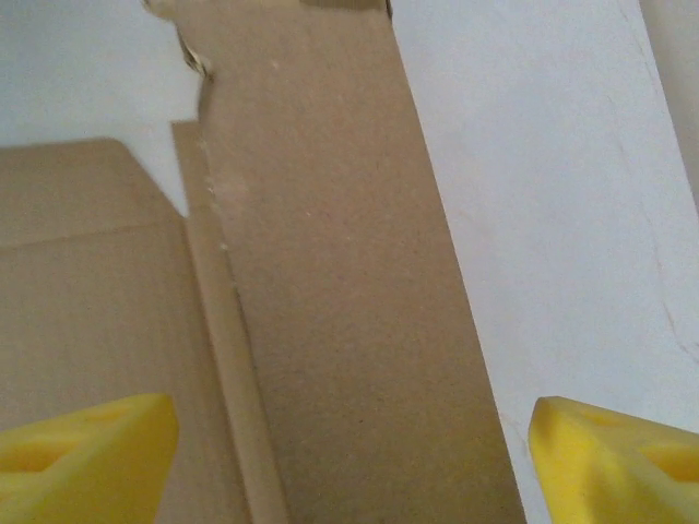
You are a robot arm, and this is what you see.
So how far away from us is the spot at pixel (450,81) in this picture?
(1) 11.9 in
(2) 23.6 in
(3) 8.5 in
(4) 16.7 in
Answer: 1
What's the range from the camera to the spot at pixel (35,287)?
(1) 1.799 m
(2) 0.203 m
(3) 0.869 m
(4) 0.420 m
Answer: 2
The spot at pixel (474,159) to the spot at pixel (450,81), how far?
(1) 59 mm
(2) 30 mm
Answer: 1
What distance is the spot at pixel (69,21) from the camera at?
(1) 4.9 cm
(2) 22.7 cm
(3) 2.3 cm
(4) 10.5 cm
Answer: 2
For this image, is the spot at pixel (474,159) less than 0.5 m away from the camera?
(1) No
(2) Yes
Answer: 2
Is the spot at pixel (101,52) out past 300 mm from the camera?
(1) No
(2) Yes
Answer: 1
